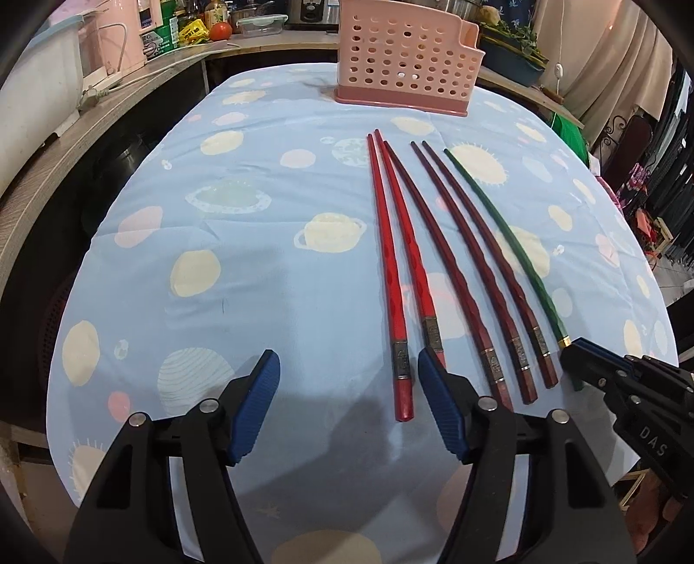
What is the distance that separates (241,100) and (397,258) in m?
0.321

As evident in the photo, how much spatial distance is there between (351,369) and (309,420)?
3.2cm

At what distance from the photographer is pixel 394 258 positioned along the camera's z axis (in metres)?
0.156

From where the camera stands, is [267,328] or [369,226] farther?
[369,226]

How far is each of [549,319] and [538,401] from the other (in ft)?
0.193

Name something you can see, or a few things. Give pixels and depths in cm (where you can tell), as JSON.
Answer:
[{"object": "pink perforated utensil basket", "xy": [407, 57], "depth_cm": 22.4}, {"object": "pink appliance", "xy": [126, 39]}, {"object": "blue planet-print tablecloth", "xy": [243, 269], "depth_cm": 14.9}]

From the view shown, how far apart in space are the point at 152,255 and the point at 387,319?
16.1 cm

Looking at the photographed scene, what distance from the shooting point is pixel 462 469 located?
10.0 cm

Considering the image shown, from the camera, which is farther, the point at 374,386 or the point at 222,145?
the point at 222,145

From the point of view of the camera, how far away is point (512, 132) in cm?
29.5

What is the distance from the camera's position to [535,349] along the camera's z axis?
0.133 metres

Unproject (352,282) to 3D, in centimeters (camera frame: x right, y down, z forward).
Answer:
(0.3, 0.0, 15.0)

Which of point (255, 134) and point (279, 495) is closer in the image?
point (279, 495)

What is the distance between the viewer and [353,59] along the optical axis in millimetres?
234

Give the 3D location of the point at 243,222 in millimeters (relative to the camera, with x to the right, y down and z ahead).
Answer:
(-70, -40, 167)

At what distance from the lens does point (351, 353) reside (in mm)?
129

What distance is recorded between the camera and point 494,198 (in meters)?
0.202

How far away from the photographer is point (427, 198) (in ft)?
0.626
